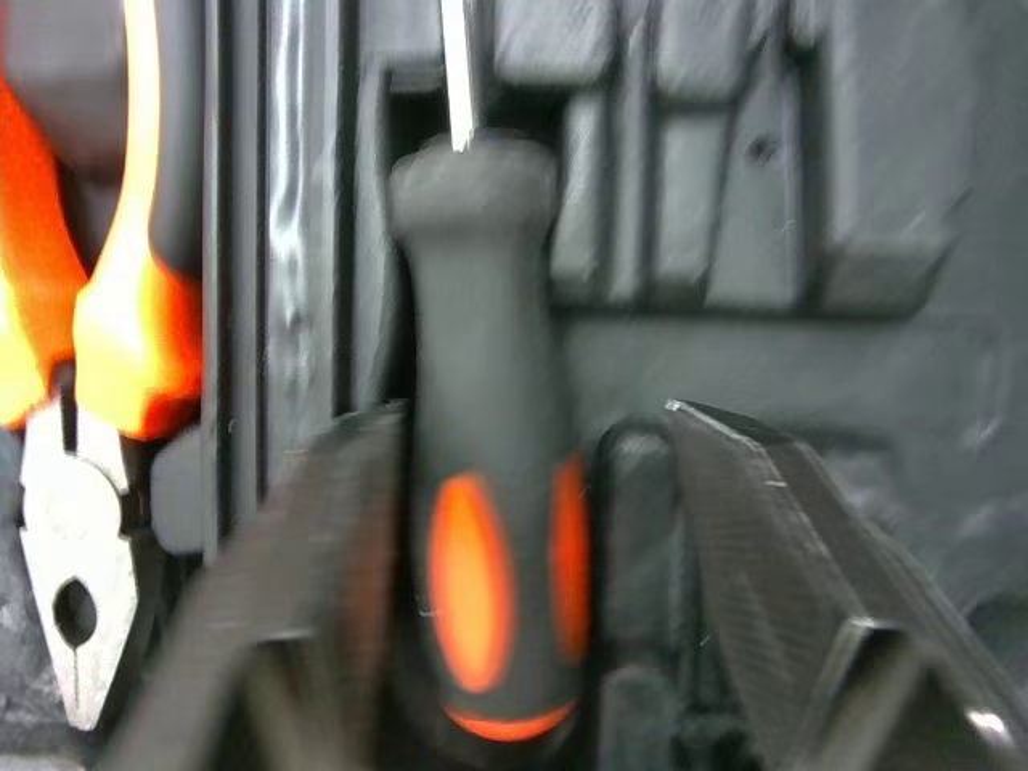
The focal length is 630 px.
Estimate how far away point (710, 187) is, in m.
0.10
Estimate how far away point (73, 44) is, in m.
0.11
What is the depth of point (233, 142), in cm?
9.7
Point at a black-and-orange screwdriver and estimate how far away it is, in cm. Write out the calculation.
Pixel: (482, 530)
Endpoints: (419, 375), (558, 366)
Apparent size = √((558 - 419)² + (375 - 366)²) = 139 px
Real size ≈ 1.9 cm
Depth = focal length · real size / apparent size = 630 · 1.9 / 139 = 8.6 cm
